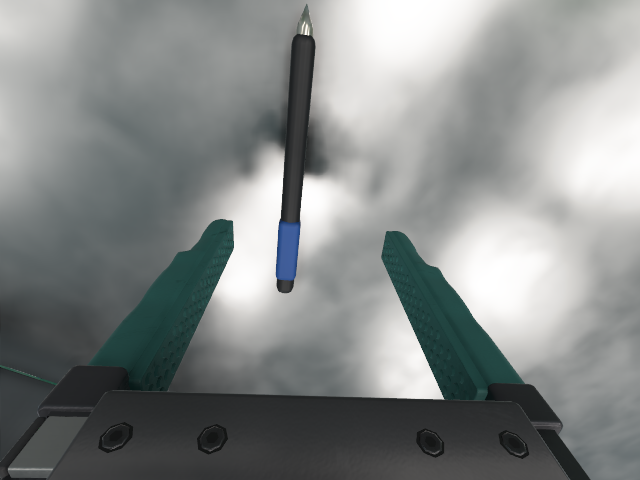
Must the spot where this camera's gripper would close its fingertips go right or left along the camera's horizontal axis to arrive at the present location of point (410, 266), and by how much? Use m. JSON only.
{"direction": "right", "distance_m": 0.044}

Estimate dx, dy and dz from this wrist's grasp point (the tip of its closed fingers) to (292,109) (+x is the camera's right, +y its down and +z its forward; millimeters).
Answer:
(-11, -80, 21)

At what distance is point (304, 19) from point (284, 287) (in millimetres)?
177

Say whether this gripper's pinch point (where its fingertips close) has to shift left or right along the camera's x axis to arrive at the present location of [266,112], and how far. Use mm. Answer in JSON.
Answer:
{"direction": "left", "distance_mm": 29}

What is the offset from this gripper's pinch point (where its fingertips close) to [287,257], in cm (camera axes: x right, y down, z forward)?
(-1.9, 1.3, 6.3)

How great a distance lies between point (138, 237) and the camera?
23.7 cm

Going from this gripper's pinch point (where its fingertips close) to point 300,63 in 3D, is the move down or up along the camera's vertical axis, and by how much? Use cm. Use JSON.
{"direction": "up", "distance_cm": 10.1}

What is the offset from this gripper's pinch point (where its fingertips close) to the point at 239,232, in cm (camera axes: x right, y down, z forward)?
(-5.6, -0.5, 7.0)

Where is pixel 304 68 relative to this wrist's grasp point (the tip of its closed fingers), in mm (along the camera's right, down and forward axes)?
(-3, -99, 11)

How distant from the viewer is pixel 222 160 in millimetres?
214

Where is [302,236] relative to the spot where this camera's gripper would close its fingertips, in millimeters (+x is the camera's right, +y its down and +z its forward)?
(-8, -2, 73)

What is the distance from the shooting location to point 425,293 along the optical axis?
115 millimetres

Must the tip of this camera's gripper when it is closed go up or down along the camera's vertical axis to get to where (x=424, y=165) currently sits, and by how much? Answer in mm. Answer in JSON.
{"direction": "up", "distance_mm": 53}

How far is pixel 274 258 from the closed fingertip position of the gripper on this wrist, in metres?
0.09

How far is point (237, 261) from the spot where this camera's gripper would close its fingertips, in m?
0.10

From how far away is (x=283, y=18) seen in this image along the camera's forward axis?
180 millimetres

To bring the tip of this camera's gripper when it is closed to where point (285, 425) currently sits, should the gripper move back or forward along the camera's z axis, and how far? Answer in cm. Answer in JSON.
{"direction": "back", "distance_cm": 11.4}

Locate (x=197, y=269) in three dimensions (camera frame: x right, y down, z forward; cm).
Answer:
(-4.6, 1.1, 11.6)
